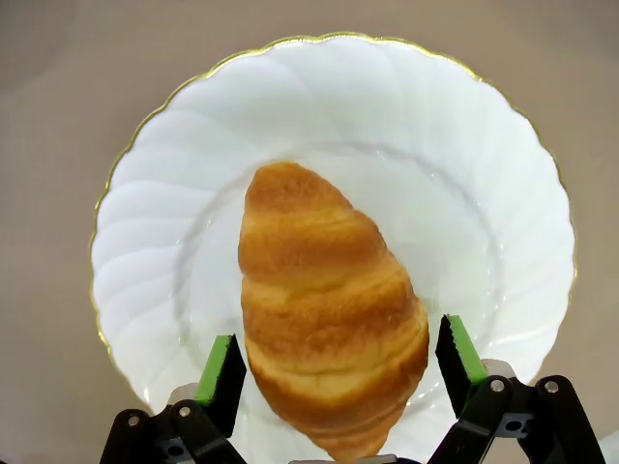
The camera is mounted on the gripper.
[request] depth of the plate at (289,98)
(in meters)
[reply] 0.114 meters
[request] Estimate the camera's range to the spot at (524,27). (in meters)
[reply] 0.113 meters
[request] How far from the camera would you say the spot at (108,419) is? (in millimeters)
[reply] 181 millimeters
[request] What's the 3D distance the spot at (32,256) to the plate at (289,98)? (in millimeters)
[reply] 154 millimeters
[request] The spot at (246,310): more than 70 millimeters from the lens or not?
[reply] yes
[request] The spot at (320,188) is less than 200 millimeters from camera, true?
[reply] yes
